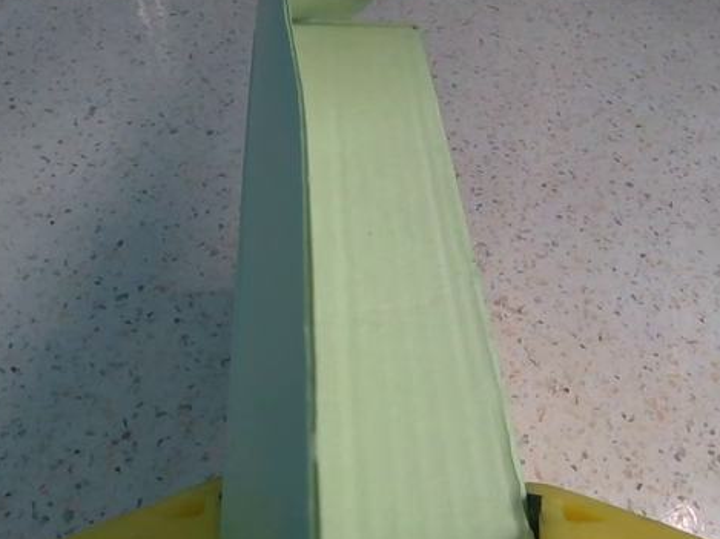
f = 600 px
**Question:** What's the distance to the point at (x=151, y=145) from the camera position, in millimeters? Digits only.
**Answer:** 291

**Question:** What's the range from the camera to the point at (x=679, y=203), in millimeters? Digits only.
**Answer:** 285

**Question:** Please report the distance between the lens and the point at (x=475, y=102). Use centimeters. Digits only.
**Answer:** 32.7

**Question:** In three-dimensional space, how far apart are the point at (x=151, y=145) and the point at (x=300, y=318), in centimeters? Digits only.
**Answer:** 23.2

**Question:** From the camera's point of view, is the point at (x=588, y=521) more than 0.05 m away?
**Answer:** Yes

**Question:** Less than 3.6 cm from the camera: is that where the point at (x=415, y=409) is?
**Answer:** No

